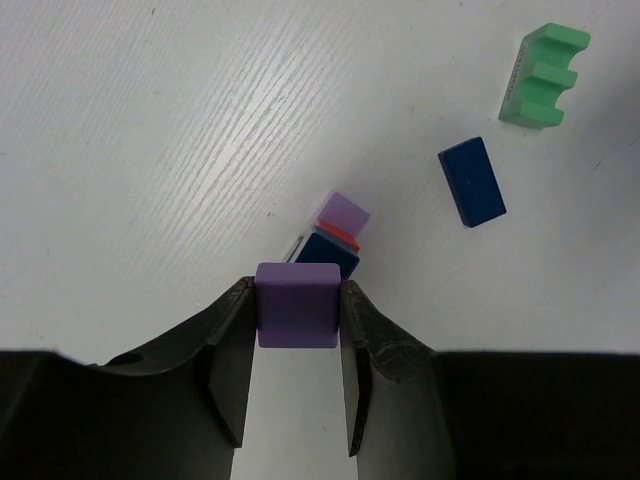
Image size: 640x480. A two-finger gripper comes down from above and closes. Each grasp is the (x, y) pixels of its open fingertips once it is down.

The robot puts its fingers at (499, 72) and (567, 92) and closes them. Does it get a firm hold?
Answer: Yes

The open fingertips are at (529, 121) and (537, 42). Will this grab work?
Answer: No

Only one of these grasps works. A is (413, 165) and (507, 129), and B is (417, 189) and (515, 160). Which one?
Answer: B

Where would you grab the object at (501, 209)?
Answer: [[436, 196], [501, 168]]

